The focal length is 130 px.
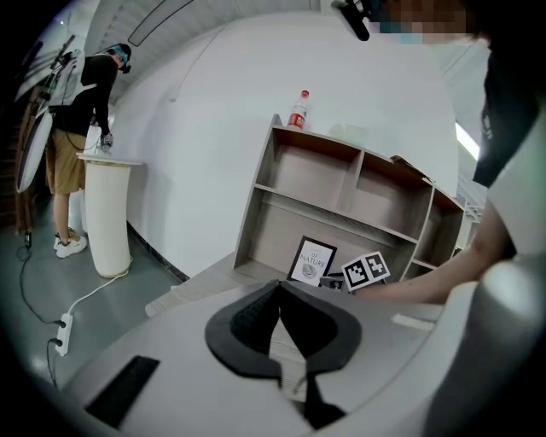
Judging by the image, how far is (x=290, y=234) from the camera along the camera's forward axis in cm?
55.1

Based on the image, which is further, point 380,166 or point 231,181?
point 231,181

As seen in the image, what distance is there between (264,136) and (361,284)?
0.649 metres

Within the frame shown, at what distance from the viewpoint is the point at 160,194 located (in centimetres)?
75.1

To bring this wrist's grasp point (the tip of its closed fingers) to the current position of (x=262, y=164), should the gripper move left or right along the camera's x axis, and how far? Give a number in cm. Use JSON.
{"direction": "left", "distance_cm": 5.0}

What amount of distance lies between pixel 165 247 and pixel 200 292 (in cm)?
77.0

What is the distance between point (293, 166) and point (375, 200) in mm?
370

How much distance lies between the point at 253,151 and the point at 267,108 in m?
0.234

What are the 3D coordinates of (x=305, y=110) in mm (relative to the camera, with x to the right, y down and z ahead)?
(122, -421, 412)

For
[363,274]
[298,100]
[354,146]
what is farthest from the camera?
[298,100]

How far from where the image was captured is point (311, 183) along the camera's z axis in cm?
50.6

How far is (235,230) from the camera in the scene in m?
0.615

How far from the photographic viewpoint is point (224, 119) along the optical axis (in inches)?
22.48

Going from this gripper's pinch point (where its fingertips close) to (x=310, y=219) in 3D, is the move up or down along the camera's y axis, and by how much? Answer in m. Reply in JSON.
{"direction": "up", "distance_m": 0.045}

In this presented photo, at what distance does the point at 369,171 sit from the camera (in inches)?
17.41

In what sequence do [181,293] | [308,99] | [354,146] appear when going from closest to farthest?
[181,293] < [354,146] < [308,99]

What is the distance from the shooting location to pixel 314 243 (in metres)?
0.522

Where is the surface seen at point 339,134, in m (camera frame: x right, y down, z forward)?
(0.218, -0.283, 0.365)

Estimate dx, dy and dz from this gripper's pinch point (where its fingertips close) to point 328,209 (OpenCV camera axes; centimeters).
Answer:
(15.8, -7.9, 27.2)

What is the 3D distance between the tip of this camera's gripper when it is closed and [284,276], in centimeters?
48.9

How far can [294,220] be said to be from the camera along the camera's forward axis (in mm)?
541

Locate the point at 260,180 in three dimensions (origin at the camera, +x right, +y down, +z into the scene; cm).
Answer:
(-5.1, -13.5, 45.4)

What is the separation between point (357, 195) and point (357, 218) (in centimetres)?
15.8

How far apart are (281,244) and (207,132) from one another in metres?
0.731

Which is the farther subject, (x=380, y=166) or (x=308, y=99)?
(x=308, y=99)

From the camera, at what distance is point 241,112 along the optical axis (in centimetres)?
54.5

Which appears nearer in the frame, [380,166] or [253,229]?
[380,166]
